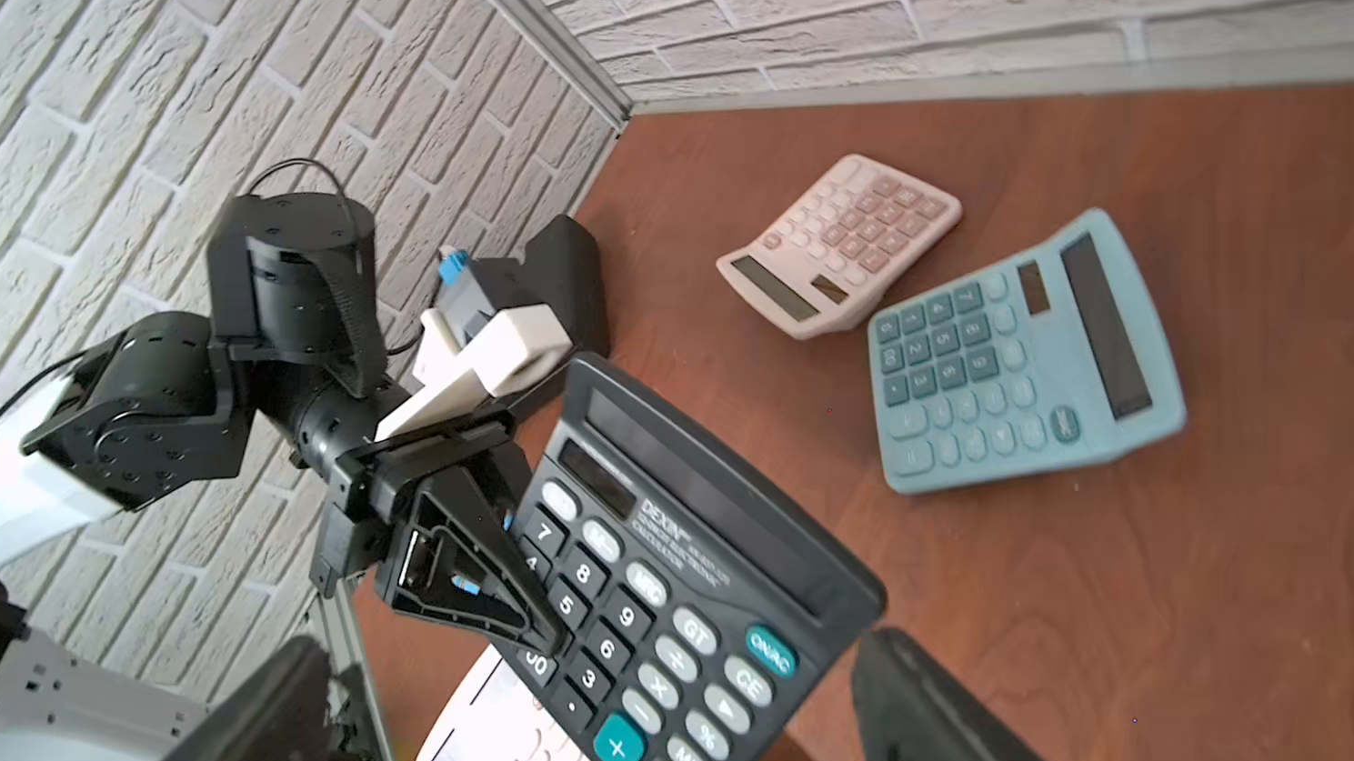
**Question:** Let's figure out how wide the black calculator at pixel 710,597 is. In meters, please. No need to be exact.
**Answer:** About 0.13 metres across.

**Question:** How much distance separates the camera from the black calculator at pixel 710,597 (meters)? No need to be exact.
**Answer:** Estimated at 0.22 metres.

